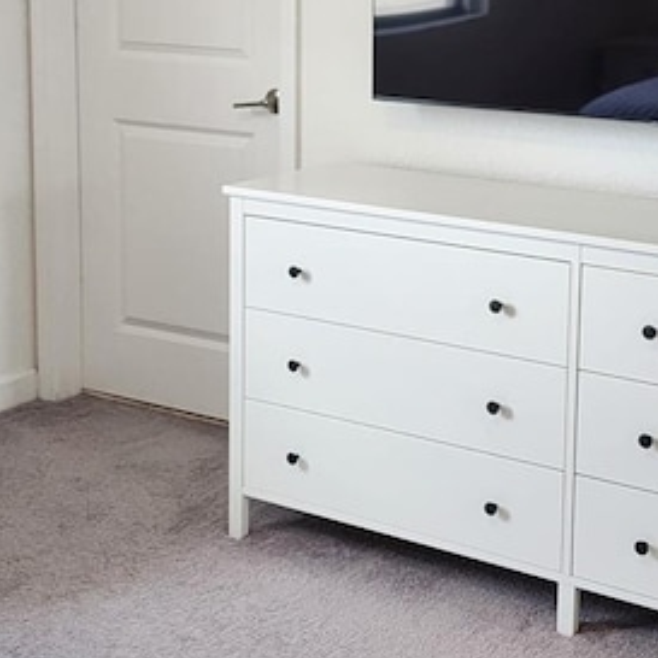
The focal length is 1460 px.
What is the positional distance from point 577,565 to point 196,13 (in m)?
1.80

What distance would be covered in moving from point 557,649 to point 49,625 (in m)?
0.97

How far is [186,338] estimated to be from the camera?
157 inches

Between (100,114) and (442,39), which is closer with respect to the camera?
(442,39)

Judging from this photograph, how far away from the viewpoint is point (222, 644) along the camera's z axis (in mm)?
2808

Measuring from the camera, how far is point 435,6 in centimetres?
317

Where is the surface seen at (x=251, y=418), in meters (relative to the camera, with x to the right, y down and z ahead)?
(-0.16, 0.19, 3.20)

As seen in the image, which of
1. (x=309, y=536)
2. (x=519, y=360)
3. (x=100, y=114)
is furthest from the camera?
(x=100, y=114)

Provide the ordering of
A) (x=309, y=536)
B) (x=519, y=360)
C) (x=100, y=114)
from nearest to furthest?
(x=519, y=360)
(x=309, y=536)
(x=100, y=114)

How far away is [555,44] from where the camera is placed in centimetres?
300

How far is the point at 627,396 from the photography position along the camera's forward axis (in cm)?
265

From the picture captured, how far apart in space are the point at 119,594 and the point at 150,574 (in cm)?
10

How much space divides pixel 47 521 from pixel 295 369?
699 millimetres

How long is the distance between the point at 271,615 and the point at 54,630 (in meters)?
0.41

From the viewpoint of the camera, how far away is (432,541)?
9.80ft

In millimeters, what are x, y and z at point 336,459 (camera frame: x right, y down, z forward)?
(17, 268, 3085)

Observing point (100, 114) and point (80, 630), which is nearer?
point (80, 630)

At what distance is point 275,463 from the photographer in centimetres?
318

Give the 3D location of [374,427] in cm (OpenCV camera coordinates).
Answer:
(9, 20, 301)

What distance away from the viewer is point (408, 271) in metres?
2.88

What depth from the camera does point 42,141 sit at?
4030 mm

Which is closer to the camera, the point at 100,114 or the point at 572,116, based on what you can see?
the point at 572,116

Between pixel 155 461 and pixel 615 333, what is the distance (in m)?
1.46
